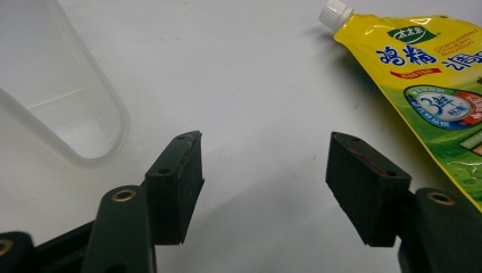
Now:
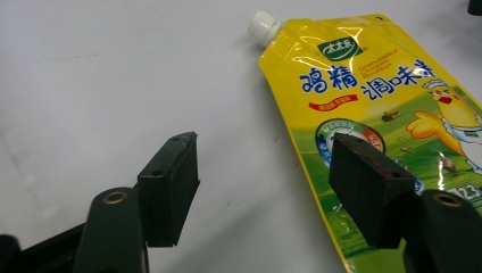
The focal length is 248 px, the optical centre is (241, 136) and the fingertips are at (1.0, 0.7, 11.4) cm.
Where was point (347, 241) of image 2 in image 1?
[471, 186]
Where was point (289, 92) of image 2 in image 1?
[369, 61]
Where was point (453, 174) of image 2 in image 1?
out of view
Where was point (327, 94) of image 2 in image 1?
[407, 67]
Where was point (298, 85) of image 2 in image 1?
[376, 57]
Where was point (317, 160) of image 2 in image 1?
[413, 113]
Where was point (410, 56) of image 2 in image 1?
out of view
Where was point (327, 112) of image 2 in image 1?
[411, 80]
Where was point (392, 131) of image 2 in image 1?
out of view
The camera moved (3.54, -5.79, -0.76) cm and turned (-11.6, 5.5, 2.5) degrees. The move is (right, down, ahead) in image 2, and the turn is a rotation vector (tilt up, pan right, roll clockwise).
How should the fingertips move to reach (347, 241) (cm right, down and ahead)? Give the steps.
Match in image 1: (471, 186)
Lens distortion: small
Without the rotation = (471, 186) rotated by (11.6, -5.5, -2.5) degrees = (428, 125)
Parallax in y = 125 - 241 = -116 px
Pixels from centre = 125 - 136 = -11 px
Depth = (focal length * move down - pixels from centre * move ahead) / parallax = (248 * (-5.79) - (-11) * (-0.76)) / (-116) = (-1435.92 - 8.36) / (-116) = -1444.28 / (-116) = 12.5 cm
Right of the camera = (x - centre x) * depth / focal length = (347 - 241) * 12.5 / 248 = 5.3 cm
Down from the camera = (y - centre y) * depth / focal length = (241 - 136) * 12.5 / 248 = 5.3 cm
Offset = (right, down, depth) - fingertips = (5.3, 5.3, 12.5) - (1.0, 0.7, 11.4) = (4.3, 4.6, 1.1) cm
Between the fingers? no
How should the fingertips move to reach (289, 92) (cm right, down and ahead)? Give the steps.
Match in image 1: (369, 61)
Lens distortion: small
Without the rotation = (369, 61) rotated by (11.6, -5.5, -2.5) degrees = (345, 1)
Parallax in y = 1 - 92 = -91 px
Pixels from centre = 1 - 136 = -135 px
Depth = (focal length * move down - pixels from centre * move ahead) / parallax = (248 * (-5.79) - (-135) * (-0.76)) / (-91) = (-1435.92 - 102.6) / (-91) = -1538.52 / (-91) = 16.9 cm
Right of the camera = (x - centre x) * depth / focal length = (289 - 241) * 16.9 / 248 = 3.3 cm
Down from the camera = (y - centre y) * depth / focal length = (92 - 136) * 16.9 / 248 = -3.0 cm
Offset = (right, down, depth) - fingertips = (3.3, -3.0, 16.9) - (1.0, 0.7, 11.4) = (2.3, -3.7, 5.5) cm
Between the fingers? no
